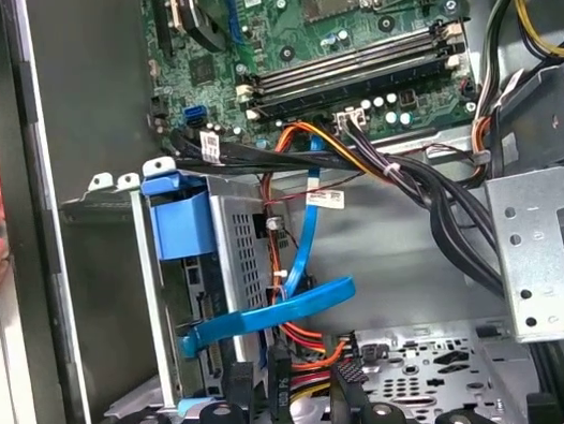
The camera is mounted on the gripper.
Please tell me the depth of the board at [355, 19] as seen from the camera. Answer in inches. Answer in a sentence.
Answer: The distance between the camera and the board at [355, 19] comes out to 12.5 in.
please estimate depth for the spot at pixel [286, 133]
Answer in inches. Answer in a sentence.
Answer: The depth of the spot at pixel [286, 133] is 11.6 in.
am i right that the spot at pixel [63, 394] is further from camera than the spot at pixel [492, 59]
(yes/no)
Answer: no
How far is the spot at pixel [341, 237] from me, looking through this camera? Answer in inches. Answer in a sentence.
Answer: The scene depth at the spot at pixel [341, 237] is 13.3 in.
